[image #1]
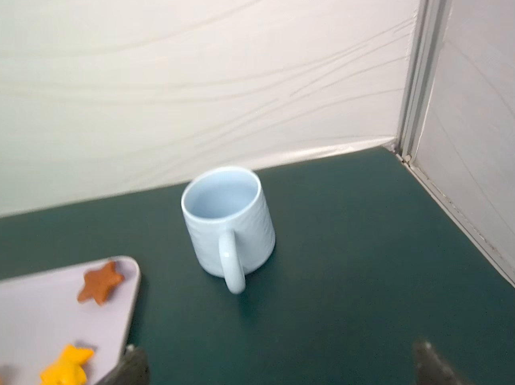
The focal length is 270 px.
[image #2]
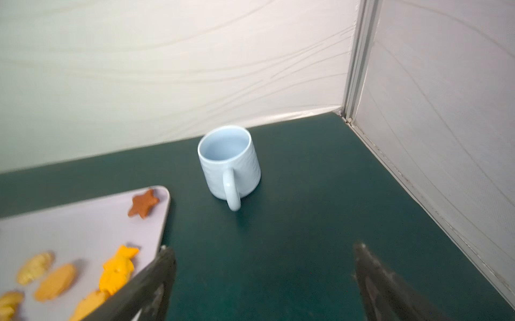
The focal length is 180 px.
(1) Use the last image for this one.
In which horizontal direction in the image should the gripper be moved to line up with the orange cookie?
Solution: left
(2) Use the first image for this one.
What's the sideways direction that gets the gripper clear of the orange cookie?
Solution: right
